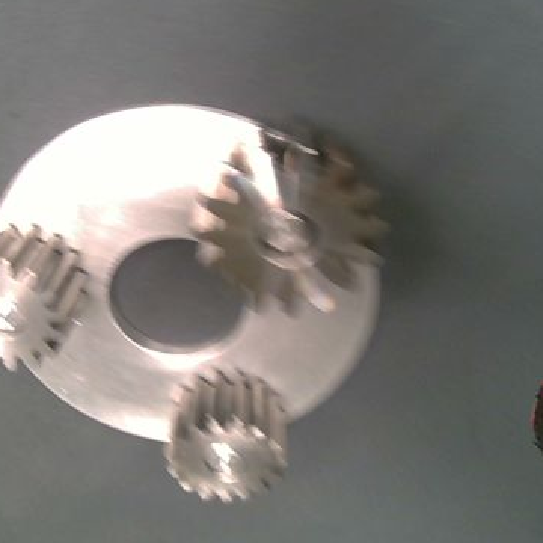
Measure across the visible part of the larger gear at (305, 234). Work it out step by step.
Physical span: about 4.7 cm
Edge pixels: (228, 168), (357, 278)
Span in pixels = sqrt((357 - 228)^2 + (278 - 168)^2) = 170 px
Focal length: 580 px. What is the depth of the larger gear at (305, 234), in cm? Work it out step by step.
Distance = focal length * physical span / span in pixels = 580 * 4.7 / 170 = 16.0 cm
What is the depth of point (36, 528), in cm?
28.0
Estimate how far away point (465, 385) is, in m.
0.221
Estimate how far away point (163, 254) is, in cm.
20.3
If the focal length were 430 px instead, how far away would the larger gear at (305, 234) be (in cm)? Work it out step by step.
Distance = focal length * physical span / span in pixels = 430 * 4.7 / 170 = 11.9 cm
